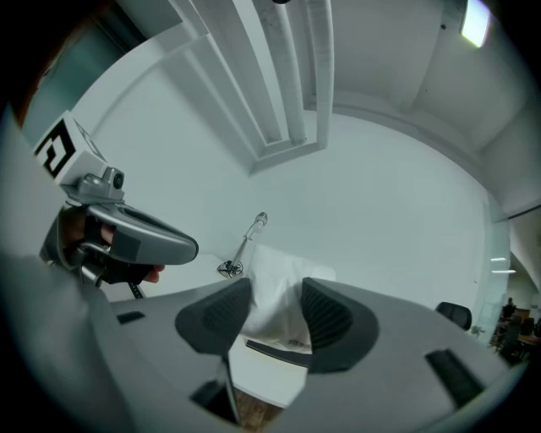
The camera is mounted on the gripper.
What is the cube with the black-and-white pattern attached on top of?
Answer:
The handheld gripper on the left
How far would I have to move to get from the surface at (177,128) to the point seen at (278,262) in a straight line?
Answer:
28.7 inches.
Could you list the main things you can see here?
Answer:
Two grippers, a hand, white cloth-like item, wall, pipes, ceiling light, chair
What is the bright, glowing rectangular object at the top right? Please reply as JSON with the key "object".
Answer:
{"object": "ceiling light"}
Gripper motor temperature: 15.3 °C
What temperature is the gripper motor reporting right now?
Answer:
15.3 °C
